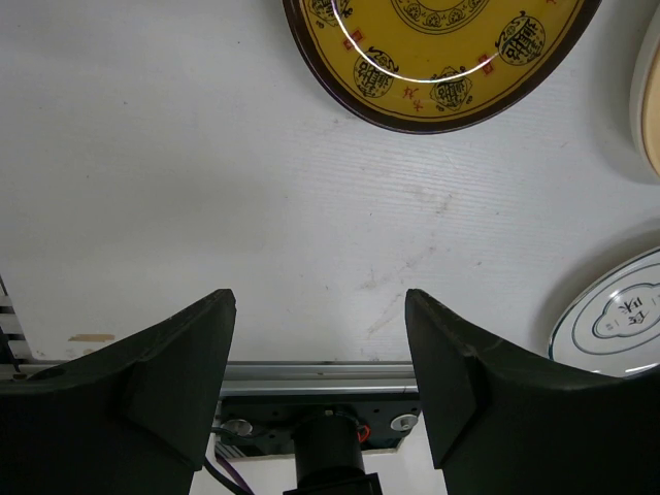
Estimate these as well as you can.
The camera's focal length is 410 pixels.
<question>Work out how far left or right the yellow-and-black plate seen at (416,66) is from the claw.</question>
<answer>Right by 0.049 m</answer>
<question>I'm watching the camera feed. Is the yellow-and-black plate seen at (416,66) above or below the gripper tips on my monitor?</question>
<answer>Above</answer>
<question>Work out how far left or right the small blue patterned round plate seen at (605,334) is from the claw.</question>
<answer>Right by 0.272 m</answer>
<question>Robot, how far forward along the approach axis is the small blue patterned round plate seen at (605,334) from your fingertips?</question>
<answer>About 0.101 m</answer>
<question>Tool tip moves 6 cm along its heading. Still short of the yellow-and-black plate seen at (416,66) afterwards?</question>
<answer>Yes</answer>
